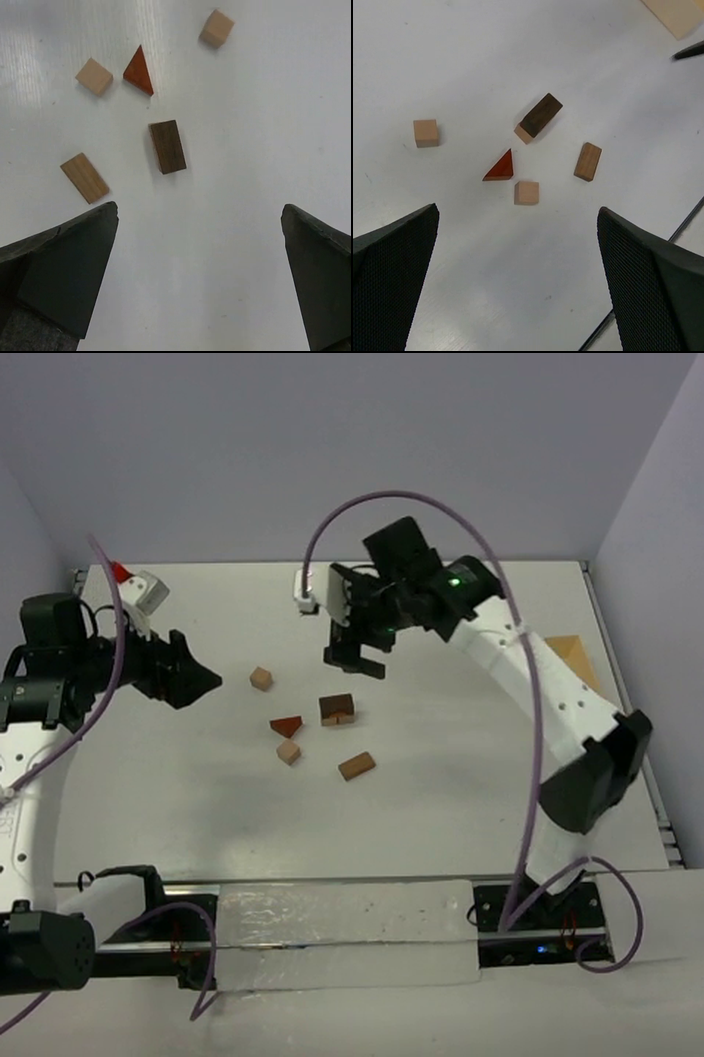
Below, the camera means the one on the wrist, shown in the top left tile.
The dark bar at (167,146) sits 197 millimeters from the gripper's fingertips.
